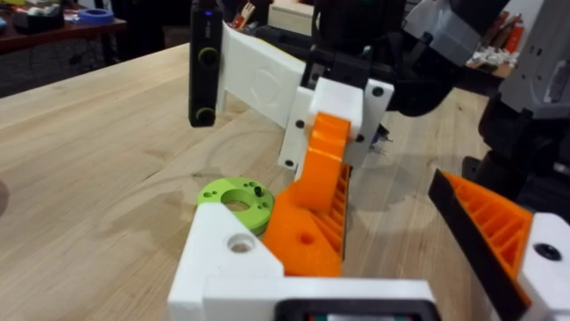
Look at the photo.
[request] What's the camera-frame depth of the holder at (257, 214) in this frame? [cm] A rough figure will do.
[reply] Depth: 36 cm.
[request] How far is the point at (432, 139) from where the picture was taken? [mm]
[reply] The camera is 617 mm from the point at (432, 139).
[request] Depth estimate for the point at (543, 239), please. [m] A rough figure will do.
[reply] About 0.09 m.
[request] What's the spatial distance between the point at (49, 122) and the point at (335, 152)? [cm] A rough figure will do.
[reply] Approximately 51 cm.
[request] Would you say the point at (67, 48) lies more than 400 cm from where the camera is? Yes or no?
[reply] No.
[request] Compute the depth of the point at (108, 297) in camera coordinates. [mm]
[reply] I'd estimate 280 mm.
